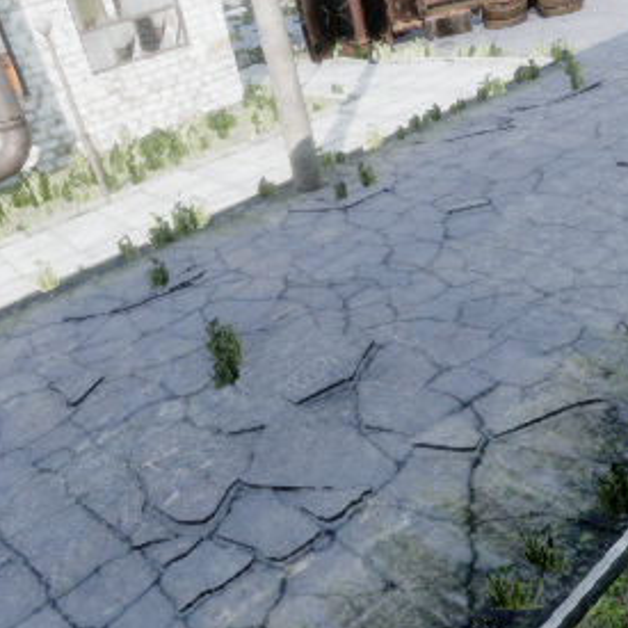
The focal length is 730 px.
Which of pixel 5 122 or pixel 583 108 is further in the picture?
pixel 5 122

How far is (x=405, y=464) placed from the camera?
5.84 meters

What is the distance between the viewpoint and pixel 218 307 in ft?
30.2

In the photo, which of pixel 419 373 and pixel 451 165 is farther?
pixel 451 165

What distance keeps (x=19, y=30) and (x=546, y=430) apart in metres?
16.1

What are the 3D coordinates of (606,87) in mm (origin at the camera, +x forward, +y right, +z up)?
(13801, 5554, 4275)

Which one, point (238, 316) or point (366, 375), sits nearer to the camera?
point (366, 375)

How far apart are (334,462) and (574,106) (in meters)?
9.88

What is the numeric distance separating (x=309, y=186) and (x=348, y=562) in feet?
26.8

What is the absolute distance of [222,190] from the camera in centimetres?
1355

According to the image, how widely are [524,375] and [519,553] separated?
2.06m

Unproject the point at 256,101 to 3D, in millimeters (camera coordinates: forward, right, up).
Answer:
(18963, -1447, 5478)

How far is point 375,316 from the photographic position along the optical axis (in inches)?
318

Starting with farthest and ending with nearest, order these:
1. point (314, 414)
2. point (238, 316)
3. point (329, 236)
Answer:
1. point (329, 236)
2. point (238, 316)
3. point (314, 414)

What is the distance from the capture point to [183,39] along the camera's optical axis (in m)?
21.6

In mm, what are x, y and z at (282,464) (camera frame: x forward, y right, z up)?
(6096, -259, -1262)

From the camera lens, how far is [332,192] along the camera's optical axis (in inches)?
473

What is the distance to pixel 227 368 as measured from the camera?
24.1ft

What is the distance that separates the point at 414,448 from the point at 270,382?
1872mm

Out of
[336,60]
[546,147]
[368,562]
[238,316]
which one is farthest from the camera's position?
[336,60]

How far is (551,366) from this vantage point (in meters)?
6.53

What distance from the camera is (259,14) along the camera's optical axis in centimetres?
1110

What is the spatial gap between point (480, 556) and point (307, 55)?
22.9 meters
